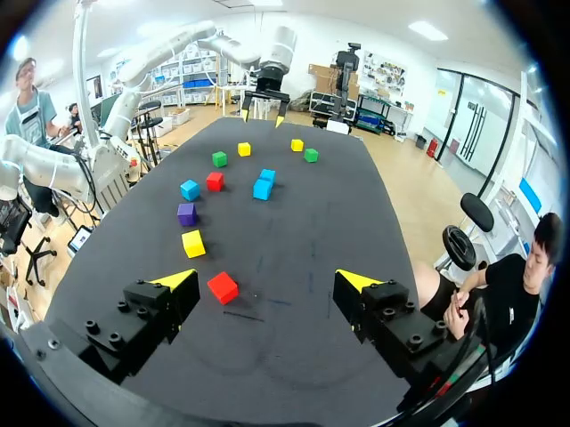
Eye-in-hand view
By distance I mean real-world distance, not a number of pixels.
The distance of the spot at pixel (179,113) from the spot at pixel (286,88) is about 2.3 metres.
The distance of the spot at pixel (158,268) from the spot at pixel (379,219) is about 0.5 metres.
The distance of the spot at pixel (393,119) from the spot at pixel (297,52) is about 2.6 metres.
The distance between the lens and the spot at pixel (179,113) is 2.9 metres.
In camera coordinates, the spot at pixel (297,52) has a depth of 2.9 metres.
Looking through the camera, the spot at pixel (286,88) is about 3.5 metres away.
